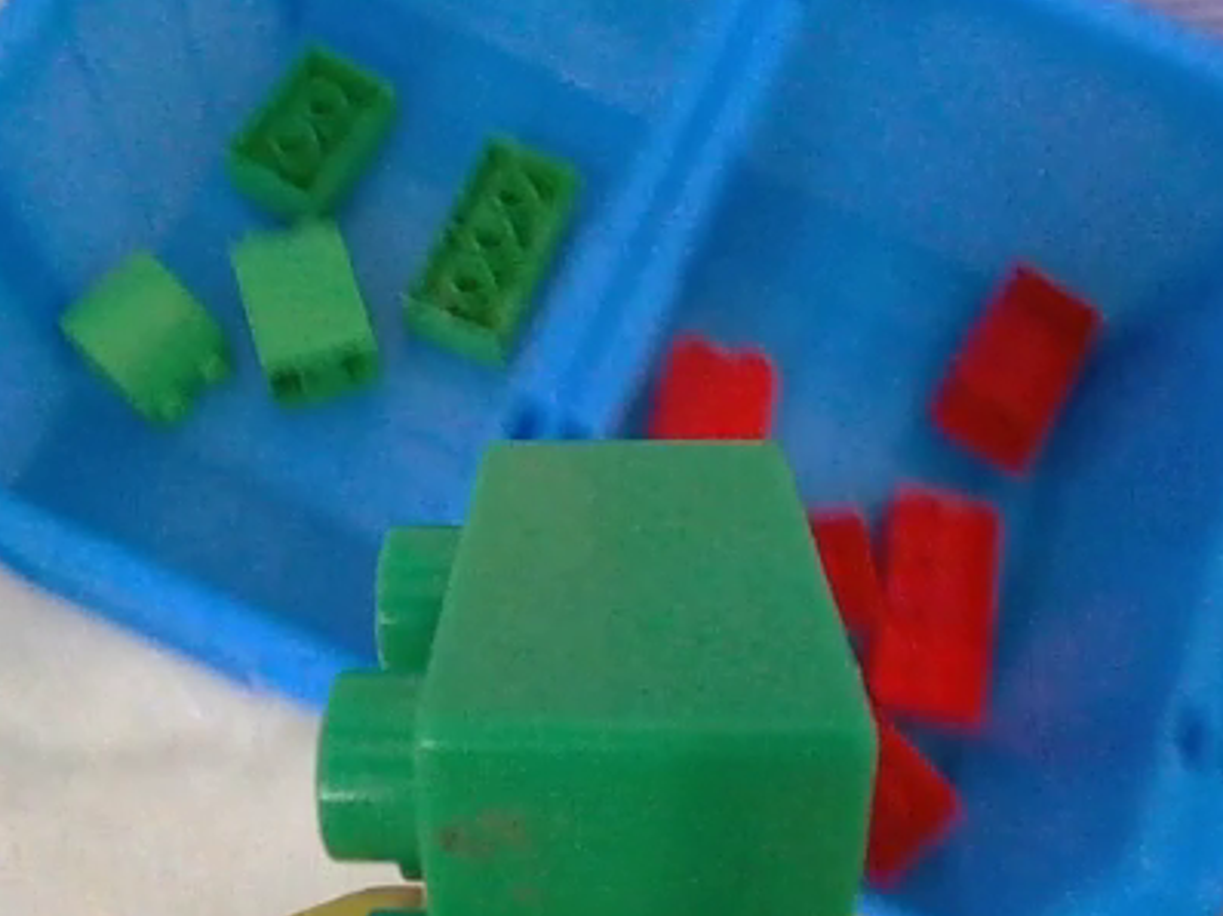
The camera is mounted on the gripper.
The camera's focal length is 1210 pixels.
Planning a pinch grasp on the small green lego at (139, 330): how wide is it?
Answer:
Approx. 4.0 cm.
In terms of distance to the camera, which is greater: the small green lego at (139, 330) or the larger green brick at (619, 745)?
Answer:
The small green lego.
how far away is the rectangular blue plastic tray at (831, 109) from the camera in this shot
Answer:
Approx. 35.8 cm.
